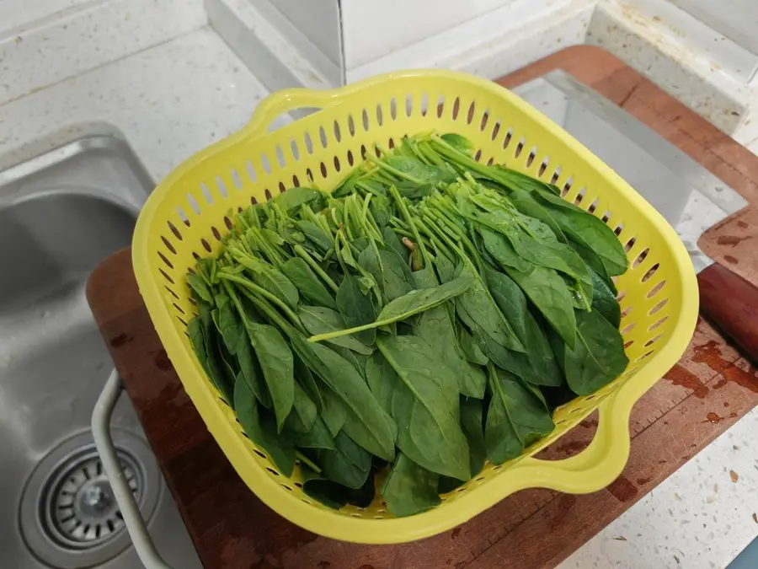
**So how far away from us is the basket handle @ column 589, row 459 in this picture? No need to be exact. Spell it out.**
Thirty-eight centimetres.

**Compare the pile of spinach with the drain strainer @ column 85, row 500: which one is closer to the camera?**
The pile of spinach.

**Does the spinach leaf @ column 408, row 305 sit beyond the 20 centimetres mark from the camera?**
Yes.

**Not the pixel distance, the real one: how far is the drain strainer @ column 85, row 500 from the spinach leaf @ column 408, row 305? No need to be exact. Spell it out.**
Thirty-three centimetres.

